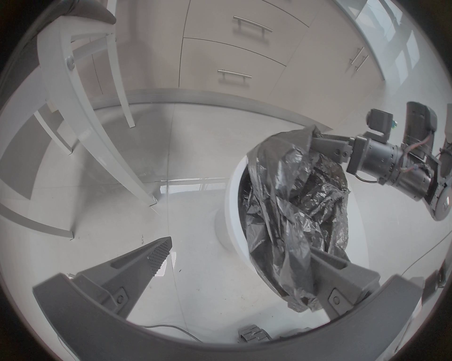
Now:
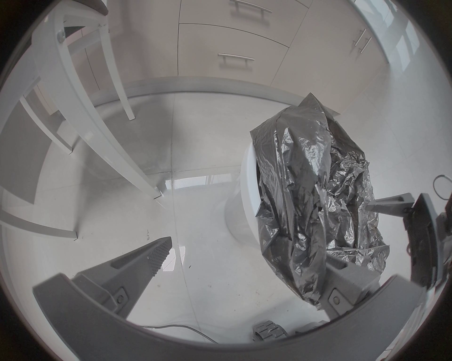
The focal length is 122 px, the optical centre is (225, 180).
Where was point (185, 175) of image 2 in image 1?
[180, 185]
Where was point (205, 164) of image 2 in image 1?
[199, 175]
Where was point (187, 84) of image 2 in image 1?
[187, 95]
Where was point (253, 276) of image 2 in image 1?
[239, 282]
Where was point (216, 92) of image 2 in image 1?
[214, 105]
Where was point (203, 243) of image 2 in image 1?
[193, 249]
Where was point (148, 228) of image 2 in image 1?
[143, 233]
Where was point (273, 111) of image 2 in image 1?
[267, 125]
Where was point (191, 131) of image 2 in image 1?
[187, 142]
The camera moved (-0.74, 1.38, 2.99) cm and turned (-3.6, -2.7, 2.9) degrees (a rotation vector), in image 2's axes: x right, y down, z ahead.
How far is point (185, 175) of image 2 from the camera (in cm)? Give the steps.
In image 1: (180, 185)
Lens distortion: small
Without the rotation = (180, 185) rotated by (3.6, 2.7, -2.9) degrees = (187, 179)
Parallax in y = 179 − 175 = 4 px, too small to triangulate
Depth ≈ 36.0 cm
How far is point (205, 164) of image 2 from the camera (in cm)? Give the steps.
In image 1: (199, 175)
Lens distortion: small
Without the rotation = (199, 175) rotated by (3.6, 2.7, -2.9) degrees = (204, 169)
Parallax in y = 169 − 164 = 5 px, too small to triangulate
Depth ≈ 38.9 cm
